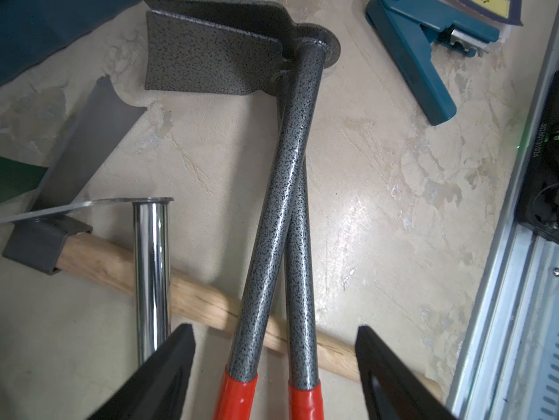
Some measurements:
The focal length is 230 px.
Judging by eye, the surface at (19, 386) is seventeen centimetres from the camera.
For the surface at (191, 396) versus the surface at (532, 283), the deeper object is the surface at (532, 283).
The distance from the surface at (251, 197) to the surface at (78, 346) is seventeen centimetres.
The straight-line distance between the surface at (19, 386) and the surface at (191, 396) is twelve centimetres.
The depth of the surface at (228, 116) is twenty-one centimetres.
